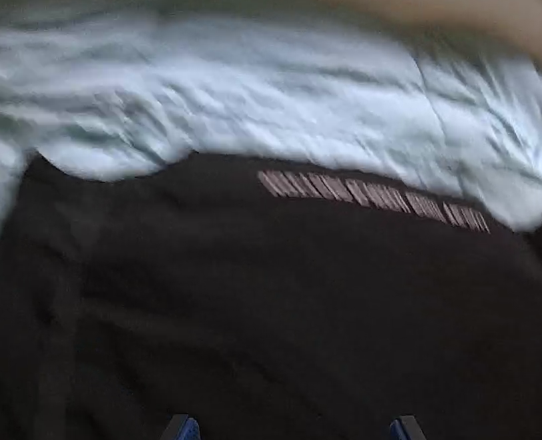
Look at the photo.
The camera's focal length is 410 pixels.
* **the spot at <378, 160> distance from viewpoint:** 16.8 in.
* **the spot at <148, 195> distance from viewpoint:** 9.8 in.
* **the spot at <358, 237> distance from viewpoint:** 9.9 in.
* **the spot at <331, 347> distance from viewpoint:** 7.9 in.
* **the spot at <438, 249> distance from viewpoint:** 10.3 in.
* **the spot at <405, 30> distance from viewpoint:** 24.1 in.
